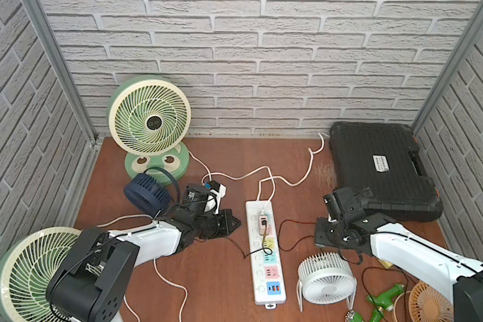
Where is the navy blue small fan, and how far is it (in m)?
(146, 192), 0.924 m
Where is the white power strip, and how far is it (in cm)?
(268, 287), 85.7 cm
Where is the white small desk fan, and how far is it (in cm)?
(325, 278), 77.1 cm
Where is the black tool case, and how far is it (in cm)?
(382, 156), 107.9 cm
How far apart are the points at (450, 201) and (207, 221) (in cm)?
77.7
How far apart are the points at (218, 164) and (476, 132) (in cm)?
76.2
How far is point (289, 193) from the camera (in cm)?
107.3
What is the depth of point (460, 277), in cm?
47.0
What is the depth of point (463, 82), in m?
0.995
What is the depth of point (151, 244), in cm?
58.8
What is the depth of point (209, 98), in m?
1.137
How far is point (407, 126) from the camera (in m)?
1.179
